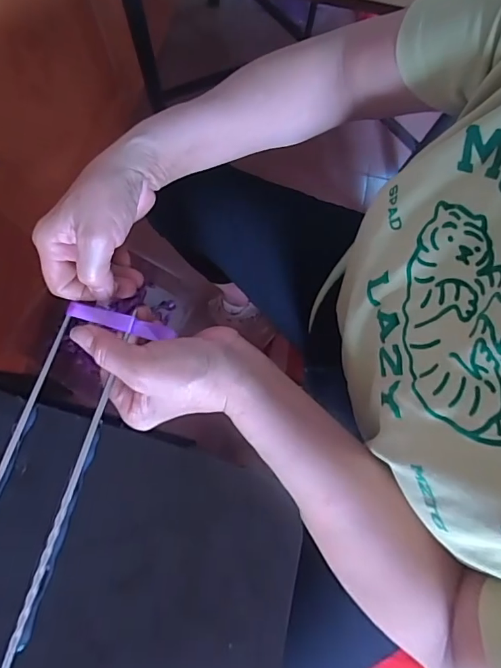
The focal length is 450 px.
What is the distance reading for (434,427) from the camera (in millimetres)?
263

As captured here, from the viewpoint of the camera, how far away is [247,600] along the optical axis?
33.6 centimetres

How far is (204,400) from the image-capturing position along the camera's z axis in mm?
316

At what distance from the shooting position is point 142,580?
33.1 cm

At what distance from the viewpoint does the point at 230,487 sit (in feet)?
1.12

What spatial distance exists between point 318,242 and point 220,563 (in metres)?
0.41

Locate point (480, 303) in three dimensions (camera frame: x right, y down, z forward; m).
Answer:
(0.118, -0.020, 0.239)

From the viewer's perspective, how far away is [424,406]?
0.27 metres

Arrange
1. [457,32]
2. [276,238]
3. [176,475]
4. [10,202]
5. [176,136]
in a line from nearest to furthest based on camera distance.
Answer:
[457,32]
[176,136]
[176,475]
[276,238]
[10,202]

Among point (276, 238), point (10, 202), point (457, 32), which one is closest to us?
point (457, 32)

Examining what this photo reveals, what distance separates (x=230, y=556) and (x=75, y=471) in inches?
4.50

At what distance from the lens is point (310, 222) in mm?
614

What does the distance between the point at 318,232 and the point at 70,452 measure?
421 millimetres

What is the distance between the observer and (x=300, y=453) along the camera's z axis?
1.061 feet

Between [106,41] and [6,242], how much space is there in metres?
0.46

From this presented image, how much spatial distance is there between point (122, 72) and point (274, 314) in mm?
685

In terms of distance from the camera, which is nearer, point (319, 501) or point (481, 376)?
point (481, 376)

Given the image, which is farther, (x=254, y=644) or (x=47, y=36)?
(x=47, y=36)

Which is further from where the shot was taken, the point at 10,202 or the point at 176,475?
the point at 10,202

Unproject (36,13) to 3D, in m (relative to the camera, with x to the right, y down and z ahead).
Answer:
(-0.349, -0.511, 0.588)

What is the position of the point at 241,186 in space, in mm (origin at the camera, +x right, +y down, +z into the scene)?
(-12, -209, 587)

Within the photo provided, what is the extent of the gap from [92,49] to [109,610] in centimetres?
89.2

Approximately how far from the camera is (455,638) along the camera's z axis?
315mm
